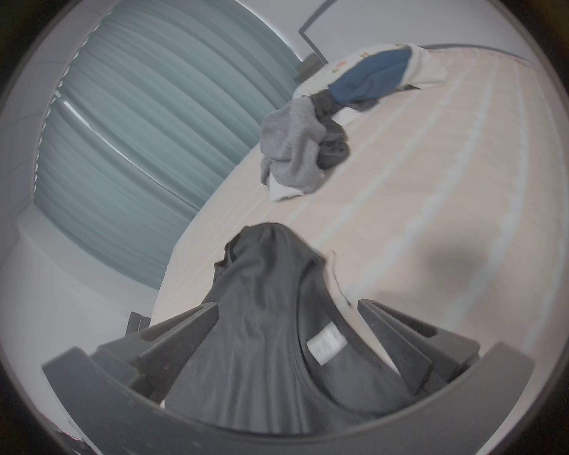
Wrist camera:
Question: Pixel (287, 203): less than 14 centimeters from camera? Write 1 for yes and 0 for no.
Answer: 0

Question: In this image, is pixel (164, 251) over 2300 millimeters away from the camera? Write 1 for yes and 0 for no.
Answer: 0

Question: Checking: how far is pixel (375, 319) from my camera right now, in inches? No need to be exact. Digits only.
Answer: 3

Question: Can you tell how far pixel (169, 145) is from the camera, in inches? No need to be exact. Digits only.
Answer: 40

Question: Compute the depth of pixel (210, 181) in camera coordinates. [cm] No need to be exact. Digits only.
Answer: 132

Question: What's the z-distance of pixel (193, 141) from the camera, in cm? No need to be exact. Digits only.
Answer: 109

